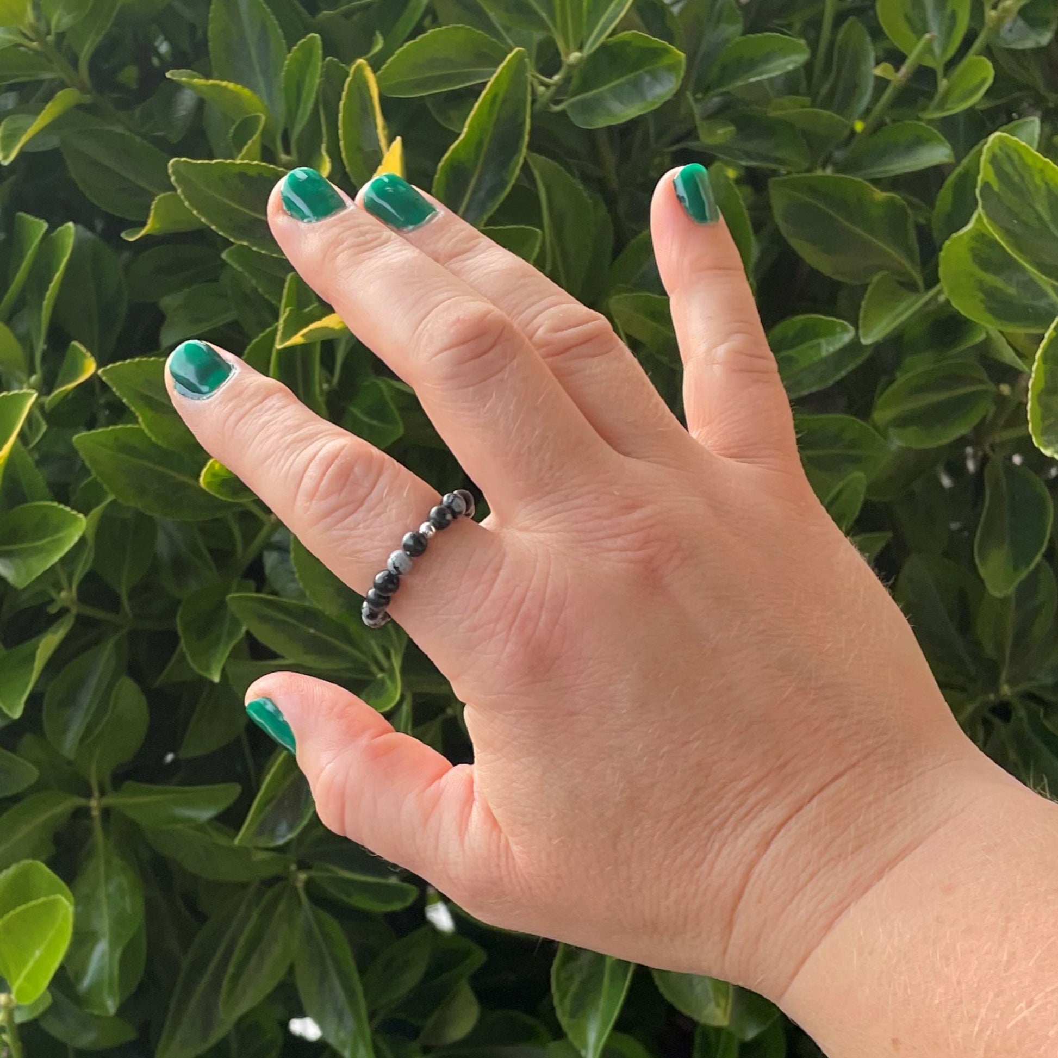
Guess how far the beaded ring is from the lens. 20.6 centimeters
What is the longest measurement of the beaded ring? 2.2 centimeters
